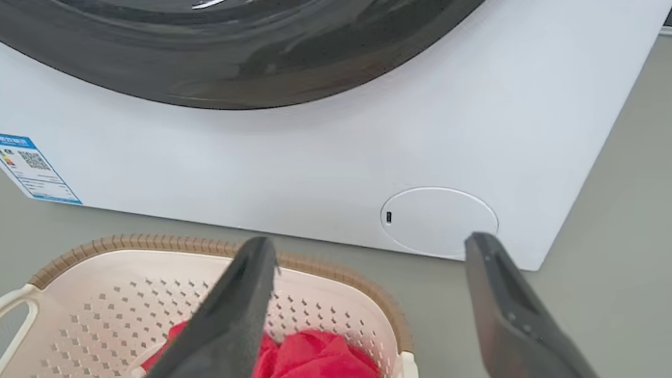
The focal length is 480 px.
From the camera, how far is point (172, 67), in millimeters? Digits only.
325
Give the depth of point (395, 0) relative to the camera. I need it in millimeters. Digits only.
268
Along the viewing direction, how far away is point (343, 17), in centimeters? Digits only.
28.1
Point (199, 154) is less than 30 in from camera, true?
Yes
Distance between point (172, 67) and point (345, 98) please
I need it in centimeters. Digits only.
11.9
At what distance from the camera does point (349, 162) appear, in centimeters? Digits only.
40.0
